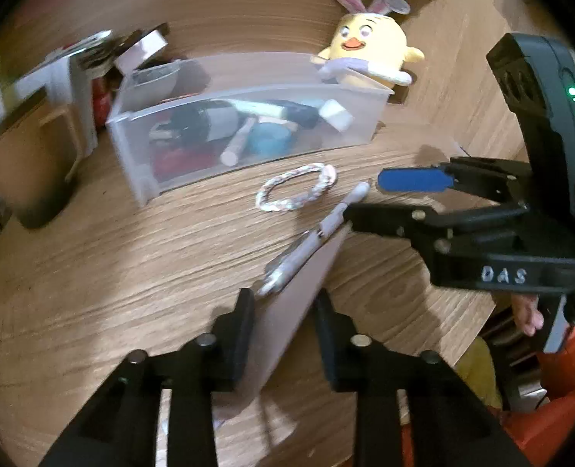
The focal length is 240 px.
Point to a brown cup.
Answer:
[35, 161]

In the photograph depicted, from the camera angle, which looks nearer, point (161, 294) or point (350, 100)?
point (161, 294)

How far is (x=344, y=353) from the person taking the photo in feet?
0.24

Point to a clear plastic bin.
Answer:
(246, 100)

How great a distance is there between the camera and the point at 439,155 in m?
0.28

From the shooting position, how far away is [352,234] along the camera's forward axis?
0.17 m

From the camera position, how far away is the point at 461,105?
0.28 meters

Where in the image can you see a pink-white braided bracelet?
(296,190)

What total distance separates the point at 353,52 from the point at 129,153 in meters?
0.38

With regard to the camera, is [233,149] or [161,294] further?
[233,149]

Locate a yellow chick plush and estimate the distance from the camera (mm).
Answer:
[373,46], 282 mm

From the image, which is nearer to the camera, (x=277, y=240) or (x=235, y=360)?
(x=235, y=360)

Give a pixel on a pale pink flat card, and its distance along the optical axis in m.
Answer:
[285,334], 0.099 m

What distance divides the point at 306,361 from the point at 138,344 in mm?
95

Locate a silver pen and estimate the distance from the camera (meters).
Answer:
(312, 242), 0.146 meters

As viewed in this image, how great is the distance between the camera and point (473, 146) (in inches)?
11.71

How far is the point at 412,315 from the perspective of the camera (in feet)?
0.44

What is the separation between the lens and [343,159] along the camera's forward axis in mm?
227

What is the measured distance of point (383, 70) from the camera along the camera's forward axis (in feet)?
0.95

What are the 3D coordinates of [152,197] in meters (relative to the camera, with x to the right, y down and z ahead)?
(-0.109, -0.030, 0.167)

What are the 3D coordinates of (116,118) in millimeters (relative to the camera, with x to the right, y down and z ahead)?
(-103, -71, 102)

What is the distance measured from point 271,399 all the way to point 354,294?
79 mm

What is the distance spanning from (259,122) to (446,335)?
0.684 ft
